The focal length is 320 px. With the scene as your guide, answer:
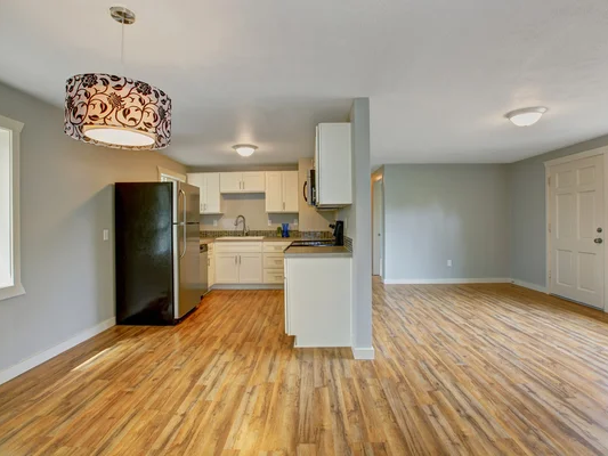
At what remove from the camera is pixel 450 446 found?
170cm

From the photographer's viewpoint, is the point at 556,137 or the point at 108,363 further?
the point at 556,137

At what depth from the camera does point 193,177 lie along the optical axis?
19.6ft

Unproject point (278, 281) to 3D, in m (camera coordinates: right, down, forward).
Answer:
(-0.44, 0.93, 5.58)

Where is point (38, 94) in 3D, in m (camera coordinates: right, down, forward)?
(-2.22, -1.12, 2.63)

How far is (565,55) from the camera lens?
2.15 m

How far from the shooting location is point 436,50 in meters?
2.07

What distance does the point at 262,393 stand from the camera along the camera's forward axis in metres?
2.23

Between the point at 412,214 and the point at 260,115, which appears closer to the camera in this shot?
the point at 260,115

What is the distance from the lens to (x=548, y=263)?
205 inches

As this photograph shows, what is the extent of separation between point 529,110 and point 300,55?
2.47 metres

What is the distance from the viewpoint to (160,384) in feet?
7.70

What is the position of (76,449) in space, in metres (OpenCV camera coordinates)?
(-1.20, 1.17, 1.67)

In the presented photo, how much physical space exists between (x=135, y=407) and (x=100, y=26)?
7.57 feet

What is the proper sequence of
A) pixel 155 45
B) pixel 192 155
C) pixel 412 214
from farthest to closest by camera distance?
pixel 412 214 > pixel 192 155 > pixel 155 45

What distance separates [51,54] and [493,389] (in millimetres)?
3756

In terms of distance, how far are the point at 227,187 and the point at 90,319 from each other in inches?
127

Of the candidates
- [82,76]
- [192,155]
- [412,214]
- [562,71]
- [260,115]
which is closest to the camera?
[82,76]

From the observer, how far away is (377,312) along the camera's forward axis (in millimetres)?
4216

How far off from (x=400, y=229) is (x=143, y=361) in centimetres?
483

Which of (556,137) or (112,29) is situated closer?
(112,29)

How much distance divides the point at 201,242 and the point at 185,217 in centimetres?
125

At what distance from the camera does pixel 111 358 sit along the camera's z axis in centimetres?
280
